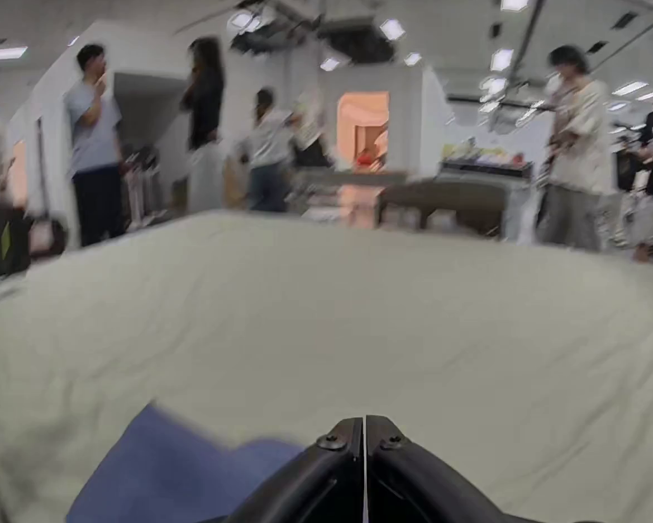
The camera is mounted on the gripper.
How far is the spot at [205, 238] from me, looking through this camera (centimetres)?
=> 95.9
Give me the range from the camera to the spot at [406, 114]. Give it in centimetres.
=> 637.1
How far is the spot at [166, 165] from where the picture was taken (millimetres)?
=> 5994
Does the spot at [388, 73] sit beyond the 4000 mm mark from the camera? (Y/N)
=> Y
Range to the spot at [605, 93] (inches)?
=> 49.1
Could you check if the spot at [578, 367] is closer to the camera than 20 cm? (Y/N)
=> N
